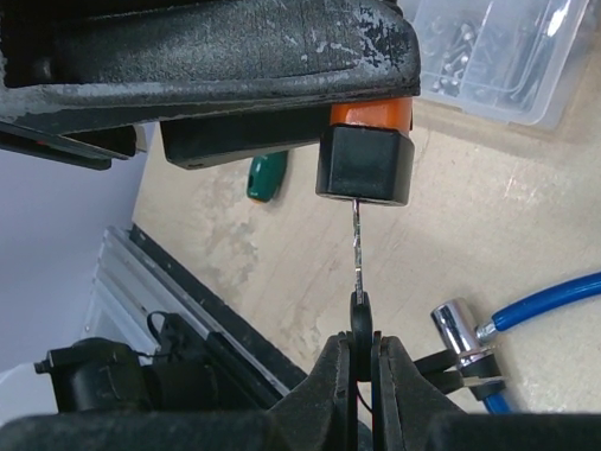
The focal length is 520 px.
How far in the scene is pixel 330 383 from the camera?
0.098m

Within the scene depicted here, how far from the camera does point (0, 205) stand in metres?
0.623

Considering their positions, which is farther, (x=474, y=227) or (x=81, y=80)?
(x=474, y=227)

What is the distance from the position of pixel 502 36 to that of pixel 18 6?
9.56 inches

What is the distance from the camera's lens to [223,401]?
484mm

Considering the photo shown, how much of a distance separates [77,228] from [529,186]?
56.6 cm

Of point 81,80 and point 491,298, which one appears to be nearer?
point 81,80

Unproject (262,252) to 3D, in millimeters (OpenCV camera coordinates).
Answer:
(-33, 24, 480)

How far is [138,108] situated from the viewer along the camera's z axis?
11.2 centimetres

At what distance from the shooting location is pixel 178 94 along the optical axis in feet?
0.349

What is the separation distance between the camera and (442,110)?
0.347 meters

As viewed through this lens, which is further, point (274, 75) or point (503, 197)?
point (503, 197)

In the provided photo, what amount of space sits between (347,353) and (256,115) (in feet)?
0.258

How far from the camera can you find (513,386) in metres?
0.291

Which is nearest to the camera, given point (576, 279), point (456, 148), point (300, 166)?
point (576, 279)

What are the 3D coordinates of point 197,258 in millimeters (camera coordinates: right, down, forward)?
(-105, 34, 559)

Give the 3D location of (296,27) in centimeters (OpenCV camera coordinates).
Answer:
(0.0, -4.1, 11.0)

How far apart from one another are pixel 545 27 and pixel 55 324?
0.679 m

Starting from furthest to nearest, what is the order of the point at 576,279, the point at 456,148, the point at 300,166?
the point at 300,166, the point at 456,148, the point at 576,279

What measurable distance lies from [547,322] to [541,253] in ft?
0.132

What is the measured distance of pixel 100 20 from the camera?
0.115m

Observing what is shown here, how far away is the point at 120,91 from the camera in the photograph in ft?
0.341

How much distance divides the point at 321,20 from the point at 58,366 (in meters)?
0.378
